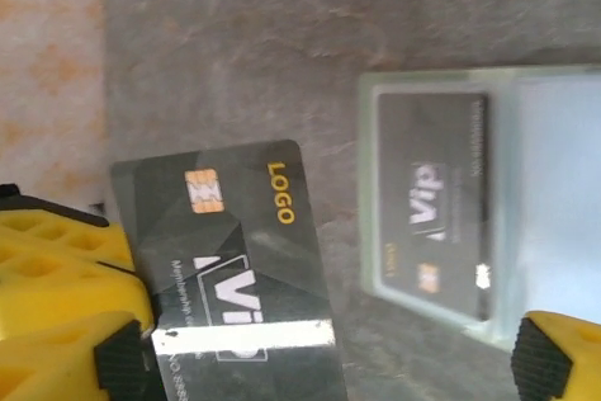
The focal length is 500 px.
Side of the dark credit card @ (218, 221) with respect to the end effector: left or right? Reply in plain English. Relative to the gripper, the dark credit card @ (218, 221) is on the left.
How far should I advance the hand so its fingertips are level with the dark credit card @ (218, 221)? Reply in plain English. The forward distance from the fingertips along the gripper's pointing direction to the dark credit card @ (218, 221) is 0.040 metres.
